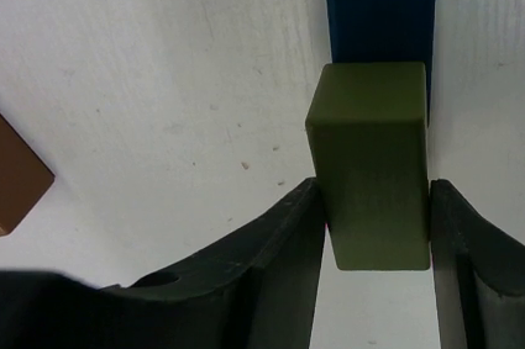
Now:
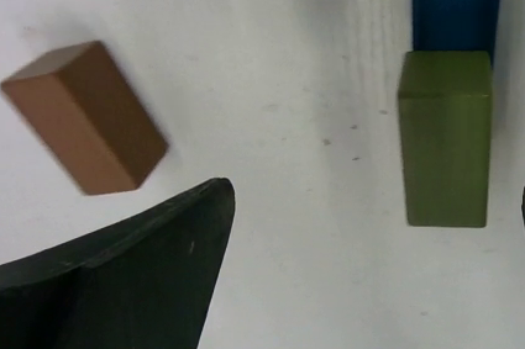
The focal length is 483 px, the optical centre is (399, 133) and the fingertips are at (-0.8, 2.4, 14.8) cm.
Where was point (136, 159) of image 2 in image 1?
[8, 198]
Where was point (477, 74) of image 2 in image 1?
[408, 91]
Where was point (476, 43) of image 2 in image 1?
[409, 52]
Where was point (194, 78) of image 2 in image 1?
[73, 95]
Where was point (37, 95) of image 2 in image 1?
out of view
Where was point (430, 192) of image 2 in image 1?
[360, 235]
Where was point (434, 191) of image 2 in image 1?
[364, 233]
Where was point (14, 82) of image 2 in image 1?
out of view
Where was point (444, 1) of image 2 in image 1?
[367, 2]
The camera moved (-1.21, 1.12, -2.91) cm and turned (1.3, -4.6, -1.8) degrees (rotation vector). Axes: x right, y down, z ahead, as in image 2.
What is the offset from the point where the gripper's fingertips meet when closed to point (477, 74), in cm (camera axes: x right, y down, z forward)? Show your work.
Match in image 1: (408, 91)
Lens distortion: small
Without the rotation = (408, 91) rotated by (-1.3, 4.6, 1.8) degrees = (448, 103)
Shift in x = 448 - 477 = -29 px
Pixels from centre = 448 - 399 = 49 px
Depth = (focal length * move right - pixels from centre * move ahead) / shift = (483 * (-1.21) - 49 * (-2.91)) / (-29) = (-584.43 - (-142.59)) / (-29) = -441.84 / (-29) = 15.2 cm
Right of the camera = (x - centre x) * depth / focal length = (477 - 399) * 15.2 / 483 = 2.5 cm
Down from the camera = (y - centre y) * depth / focal length = (74 - 133) * 15.2 / 483 = -1.9 cm
From the fingertips = (right, down, depth) - fingertips = (2.5, -1.9, 15.2) - (-0.8, 2.4, 14.8) = (3.3, -4.3, 0.4) cm
Between the fingers? no
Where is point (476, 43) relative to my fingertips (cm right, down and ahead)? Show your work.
Match in image 1: (409, 52)
Lens distortion: small
Without the rotation = (409, 52) rotated by (-1.3, 4.6, 1.8) degrees = (450, 64)
Shift in x = 450 - 476 = -26 px
Pixels from centre = 450 - 399 = 51 px
Depth = (focal length * move right - pixels from centre * move ahead) / shift = (483 * (-1.21) - 51 * (-2.91)) / (-26) = (-584.43 - (-148.41)) / (-26) = -436.02 / (-26) = 16.8 cm
Right of the camera = (x - centre x) * depth / focal length = (476 - 399) * 16.8 / 483 = 2.7 cm
Down from the camera = (y - centre y) * depth / focal length = (43 - 133) * 16.8 / 483 = -3.1 cm
From the fingertips = (right, down, depth) - fingertips = (2.7, -3.1, 16.8) - (-0.8, 2.4, 14.8) = (3.5, -5.5, 2.0) cm
Between the fingers? no
